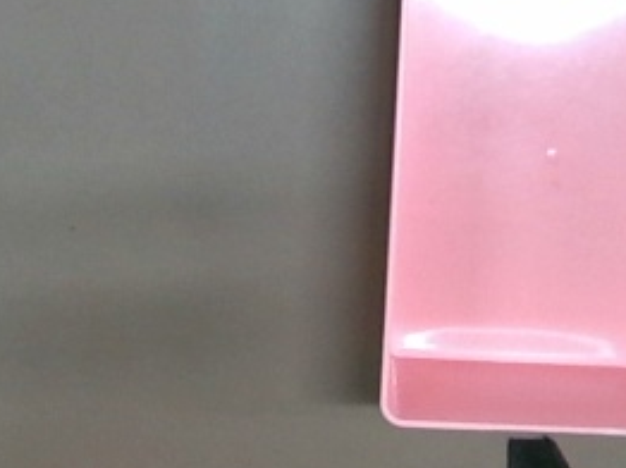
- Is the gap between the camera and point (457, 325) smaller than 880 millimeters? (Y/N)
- Y.
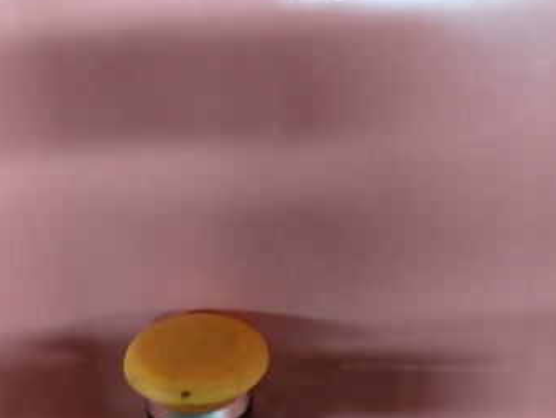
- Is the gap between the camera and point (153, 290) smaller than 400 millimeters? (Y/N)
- Y.
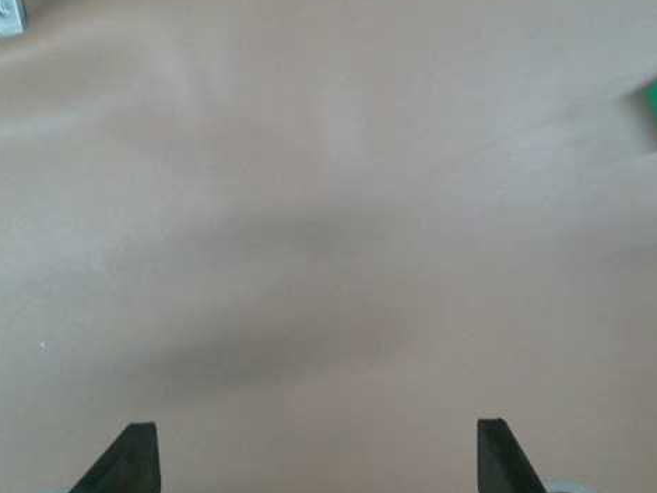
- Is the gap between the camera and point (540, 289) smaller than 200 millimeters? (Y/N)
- N.
